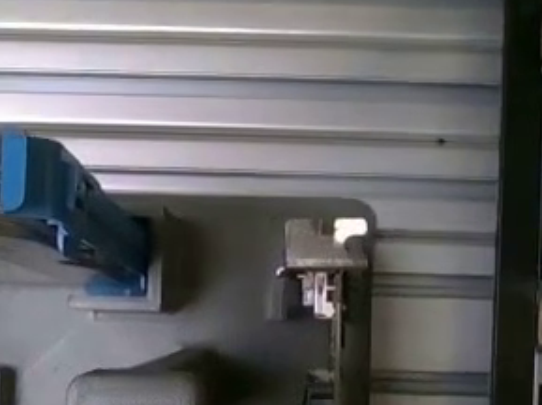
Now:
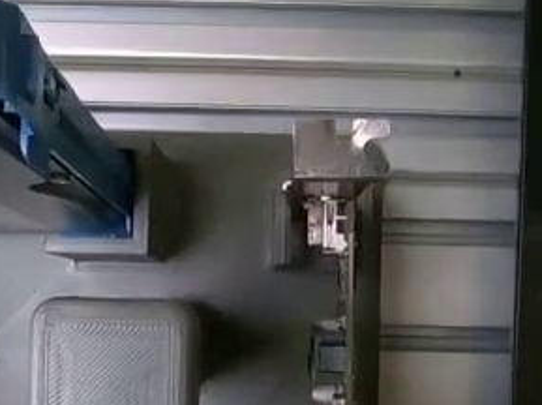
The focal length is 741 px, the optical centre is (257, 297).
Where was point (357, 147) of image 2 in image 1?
[338, 243]
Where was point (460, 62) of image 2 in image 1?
[443, 131]
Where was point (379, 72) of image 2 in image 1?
[370, 140]
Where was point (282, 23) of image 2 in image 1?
[282, 95]
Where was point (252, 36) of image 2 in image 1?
[255, 107]
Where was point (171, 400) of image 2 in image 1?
out of view
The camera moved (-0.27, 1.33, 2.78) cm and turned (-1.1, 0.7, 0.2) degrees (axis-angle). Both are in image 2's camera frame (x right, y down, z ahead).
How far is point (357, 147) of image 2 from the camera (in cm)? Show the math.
Same point in image 1: (338, 243)
Lens distortion: small
Without the rotation = (338, 243) rotated by (1.1, -0.7, -0.2) degrees = (329, 228)
Parallax in y = 228 - 147 = 81 px
Pixels from centre = 228 - 297 = -69 px
Depth = (focal length * move down - pixels from centre * move ahead) / parallax = (741 * 1.33 - (-69) * 2.78) / 81 = (985.53 - (-191.82)) / 81 = 1177.35 / 81 = 14.5 cm
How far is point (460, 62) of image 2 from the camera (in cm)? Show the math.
Same point in image 1: (443, 131)
Lens distortion: small
Without the rotation = (443, 131) rotated by (1.1, -0.7, -0.2) degrees = (434, 116)
Parallax in y = 116 - 62 = 54 px
Pixels from centre = 116 - 297 = -181 px
Depth = (focal length * move down - pixels from centre * move ahead) / parallax = (741 * 1.33 - (-181) * 2.78) / 54 = (985.53 - (-503.18)) / 54 = 1488.71 / 54 = 27.6 cm
